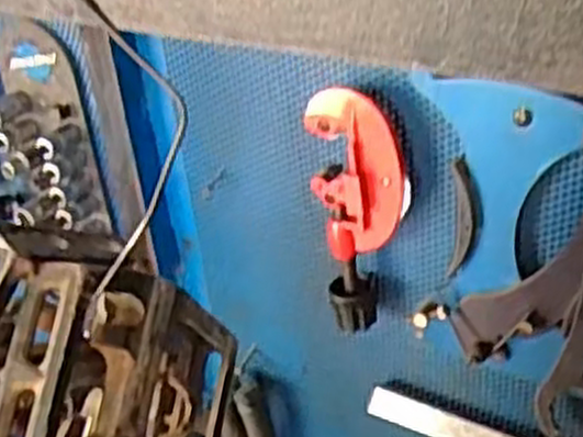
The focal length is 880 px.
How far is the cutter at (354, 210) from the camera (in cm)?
50.3
